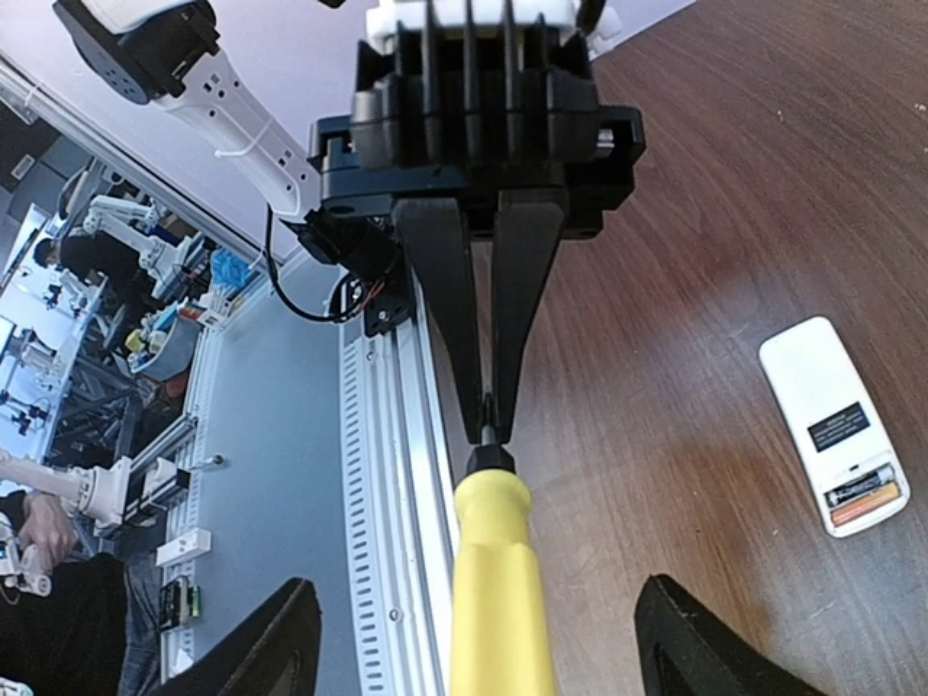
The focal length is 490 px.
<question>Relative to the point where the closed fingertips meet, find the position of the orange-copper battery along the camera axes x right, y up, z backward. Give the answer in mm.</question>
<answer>(230, -28, -104)</answer>
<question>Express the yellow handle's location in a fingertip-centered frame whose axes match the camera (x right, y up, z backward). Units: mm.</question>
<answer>(3, 8, 26)</answer>
